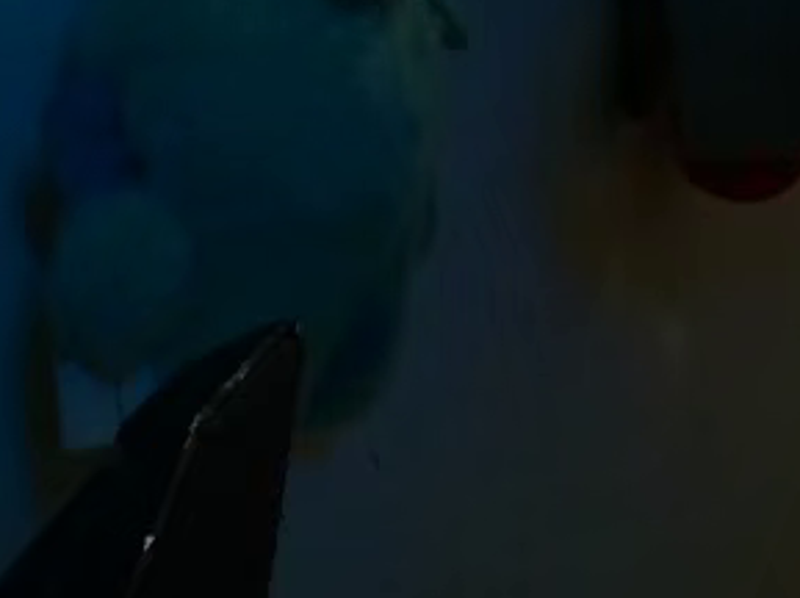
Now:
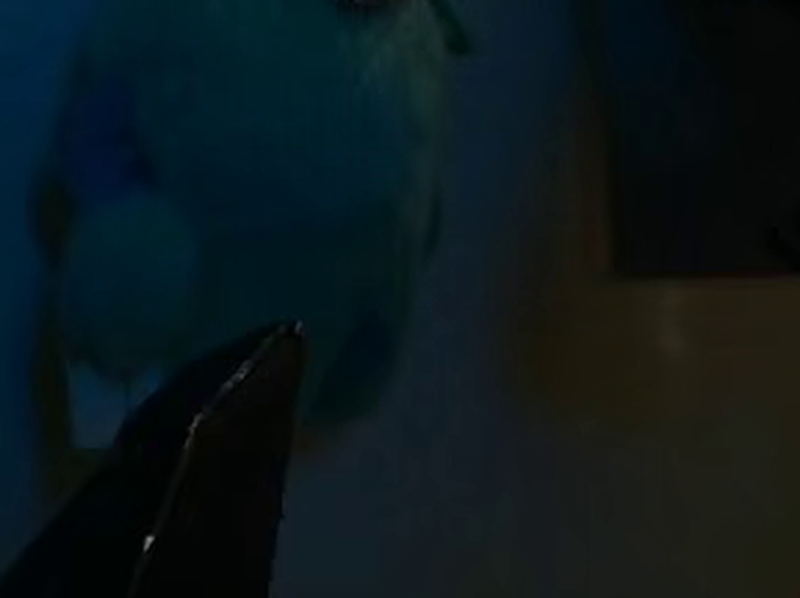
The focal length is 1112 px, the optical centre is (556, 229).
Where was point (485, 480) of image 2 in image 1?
[481, 483]
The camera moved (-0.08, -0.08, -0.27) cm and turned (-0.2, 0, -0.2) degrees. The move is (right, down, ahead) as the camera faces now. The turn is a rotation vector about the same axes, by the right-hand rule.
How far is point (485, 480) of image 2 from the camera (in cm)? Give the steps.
In image 1: (481, 483)
Lens distortion: small
Corrected for the turn = (481, 483) rotated by (0.2, 0, 0.2) degrees = (480, 479)
Parallax in x = 480 - 485 = -5 px, too small to triangulate
Depth by eye ~ 27.3 cm
